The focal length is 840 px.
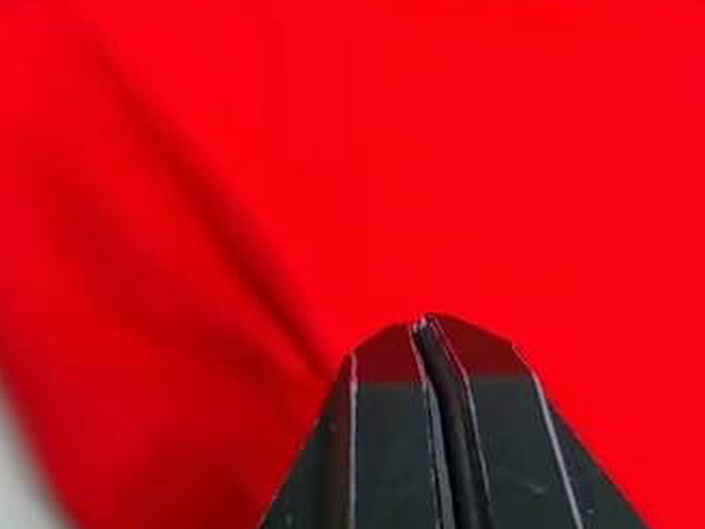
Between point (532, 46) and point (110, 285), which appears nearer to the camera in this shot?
point (110, 285)

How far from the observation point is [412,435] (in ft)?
0.224

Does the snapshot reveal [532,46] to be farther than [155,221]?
Yes

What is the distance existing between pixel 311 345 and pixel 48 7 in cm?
9.8

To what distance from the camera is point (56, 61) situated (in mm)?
163

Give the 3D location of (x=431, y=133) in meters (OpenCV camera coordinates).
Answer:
(0.017, -0.027, 0.176)

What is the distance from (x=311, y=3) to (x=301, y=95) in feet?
0.105

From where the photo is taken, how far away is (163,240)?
137mm

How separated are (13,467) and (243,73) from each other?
0.294 feet

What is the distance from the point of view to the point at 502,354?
0.079 m

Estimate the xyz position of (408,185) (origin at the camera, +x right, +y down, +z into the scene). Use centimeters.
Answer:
(1.1, -1.5, 16.4)

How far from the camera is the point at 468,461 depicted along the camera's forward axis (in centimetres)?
6.6

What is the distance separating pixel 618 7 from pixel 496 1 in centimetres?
3.4

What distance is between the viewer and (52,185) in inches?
5.72

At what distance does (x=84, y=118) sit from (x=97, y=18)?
0.030 meters

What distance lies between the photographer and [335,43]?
18.8 cm

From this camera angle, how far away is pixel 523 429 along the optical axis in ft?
0.223

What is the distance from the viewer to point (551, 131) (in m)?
0.186

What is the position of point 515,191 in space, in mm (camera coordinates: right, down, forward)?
(33, -15, 171)

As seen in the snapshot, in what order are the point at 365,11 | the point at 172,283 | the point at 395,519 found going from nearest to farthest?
the point at 395,519, the point at 172,283, the point at 365,11

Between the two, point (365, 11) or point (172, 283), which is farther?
point (365, 11)

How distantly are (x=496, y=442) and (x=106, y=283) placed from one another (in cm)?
8.4

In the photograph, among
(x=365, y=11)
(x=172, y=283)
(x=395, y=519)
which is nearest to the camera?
(x=395, y=519)
